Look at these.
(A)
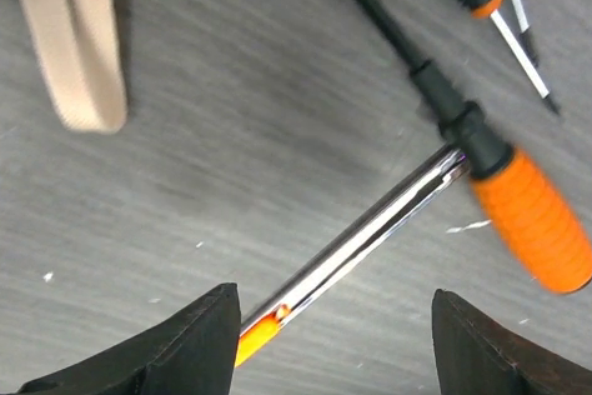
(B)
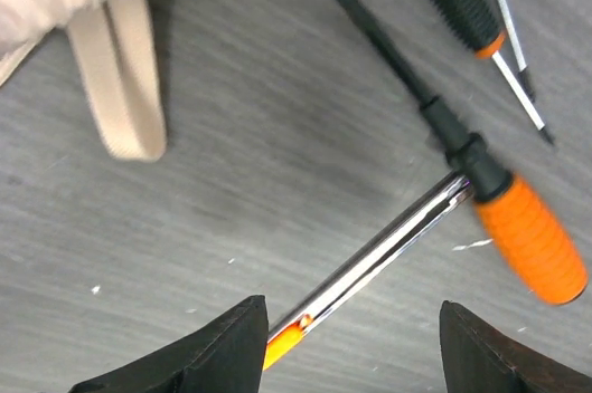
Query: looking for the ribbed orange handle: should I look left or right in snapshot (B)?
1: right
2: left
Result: 1: right
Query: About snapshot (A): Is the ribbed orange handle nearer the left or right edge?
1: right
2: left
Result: 1: right
